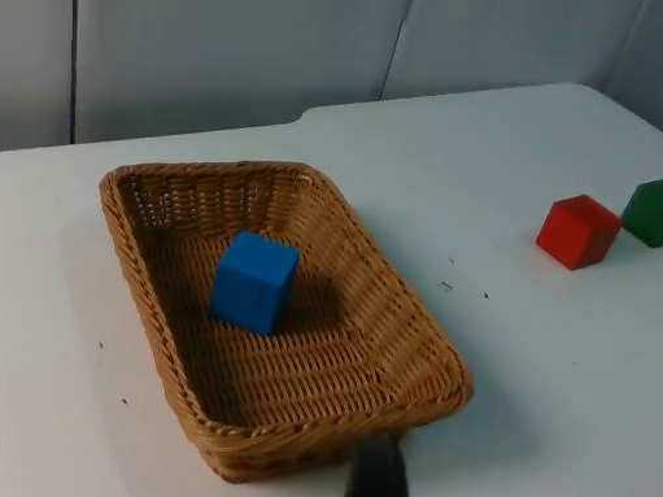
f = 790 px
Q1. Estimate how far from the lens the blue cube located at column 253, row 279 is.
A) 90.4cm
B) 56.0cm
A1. B)

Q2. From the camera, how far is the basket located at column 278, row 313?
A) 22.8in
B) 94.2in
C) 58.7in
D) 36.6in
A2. A)

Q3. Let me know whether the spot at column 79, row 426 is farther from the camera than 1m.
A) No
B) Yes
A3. A)

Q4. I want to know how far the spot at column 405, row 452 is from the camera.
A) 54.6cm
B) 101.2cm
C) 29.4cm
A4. A)

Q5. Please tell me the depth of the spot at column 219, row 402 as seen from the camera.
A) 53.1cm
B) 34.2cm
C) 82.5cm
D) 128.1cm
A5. A)

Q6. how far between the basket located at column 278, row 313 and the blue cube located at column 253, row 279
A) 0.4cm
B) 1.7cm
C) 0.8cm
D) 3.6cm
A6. D)

